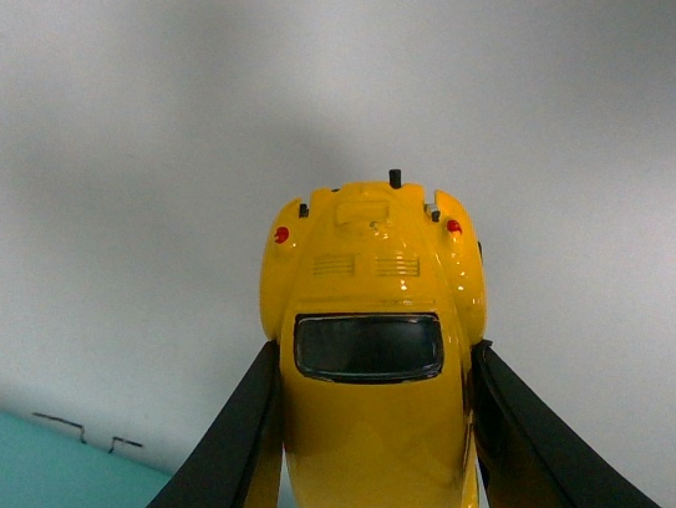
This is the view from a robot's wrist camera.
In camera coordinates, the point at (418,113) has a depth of one hundred seventy-eight millimetres.
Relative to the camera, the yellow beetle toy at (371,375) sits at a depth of eighty millimetres.
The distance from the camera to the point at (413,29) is one hundred seventy-five millimetres.
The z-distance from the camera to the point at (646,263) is one hundred seventy-four millimetres.
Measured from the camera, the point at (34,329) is two hundred thirty-four millimetres away.
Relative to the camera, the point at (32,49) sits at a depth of two hundred one millimetres.
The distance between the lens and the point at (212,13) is one hundred eighty-four millimetres.
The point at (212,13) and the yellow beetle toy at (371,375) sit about one hundred sixty-one millimetres from each other.
